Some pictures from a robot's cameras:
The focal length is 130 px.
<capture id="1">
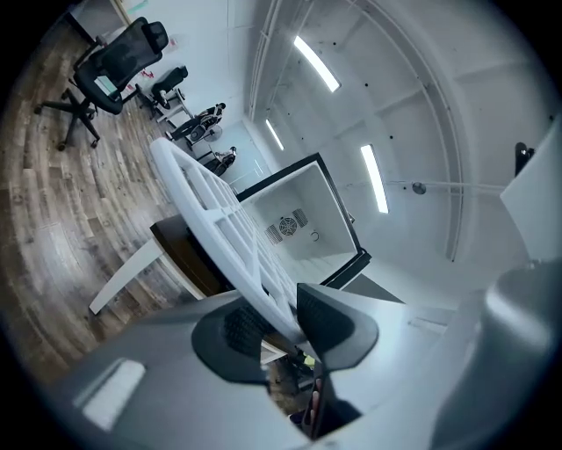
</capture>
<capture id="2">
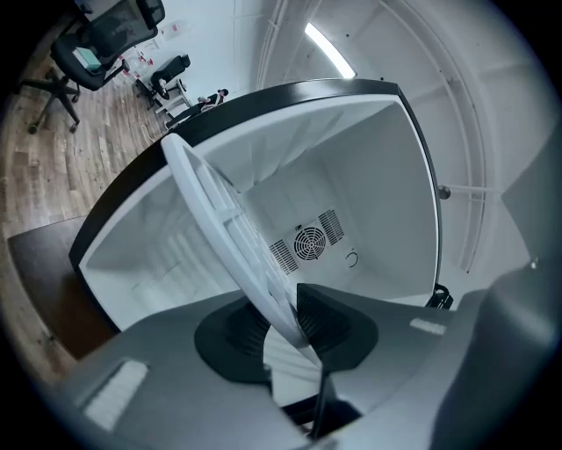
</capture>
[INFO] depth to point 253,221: 0.9 feet
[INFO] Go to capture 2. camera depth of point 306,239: 1.0 feet
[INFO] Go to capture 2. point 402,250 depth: 0.7 feet
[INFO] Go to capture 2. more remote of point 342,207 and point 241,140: Point 342,207
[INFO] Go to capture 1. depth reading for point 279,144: 14.7 feet
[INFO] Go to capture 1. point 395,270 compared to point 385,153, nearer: Point 385,153
